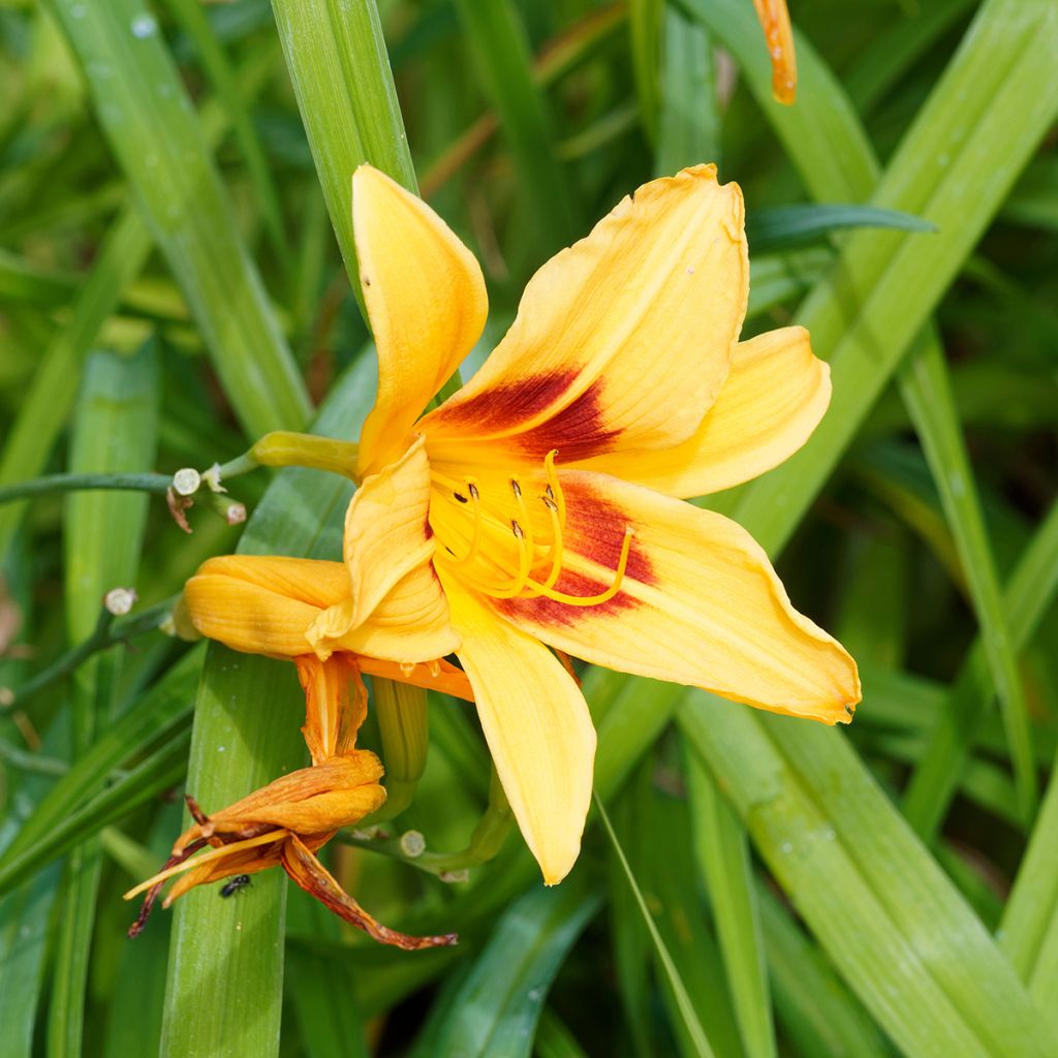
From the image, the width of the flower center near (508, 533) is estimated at 3.1cm.
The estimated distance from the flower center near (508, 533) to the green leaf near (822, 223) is 9.8cm.
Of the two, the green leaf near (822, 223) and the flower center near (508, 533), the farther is the green leaf.
